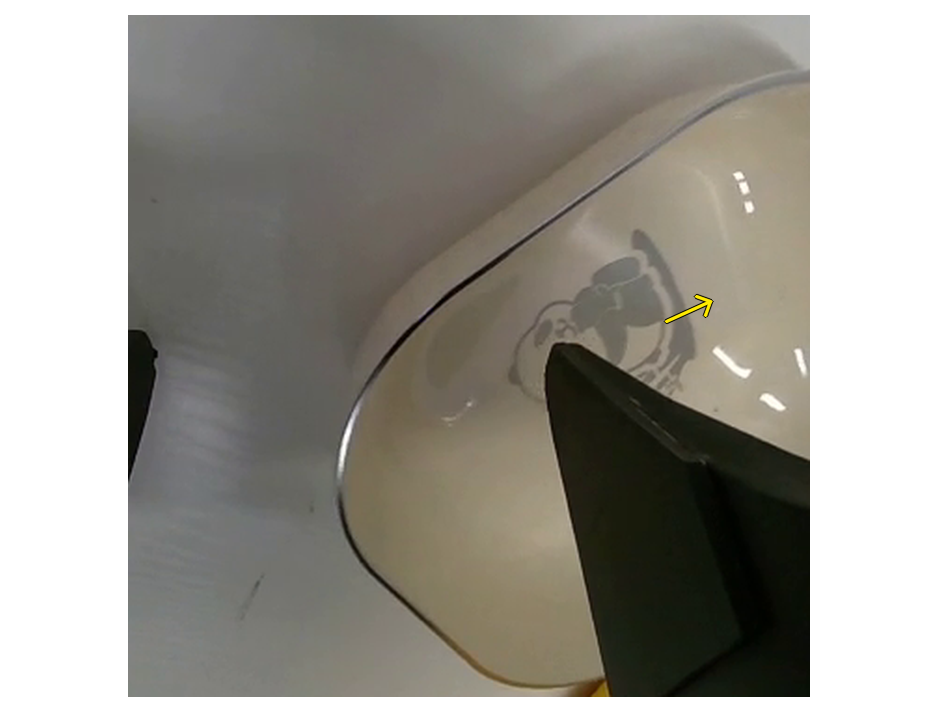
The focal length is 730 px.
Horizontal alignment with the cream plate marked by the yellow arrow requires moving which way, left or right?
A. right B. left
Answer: A.
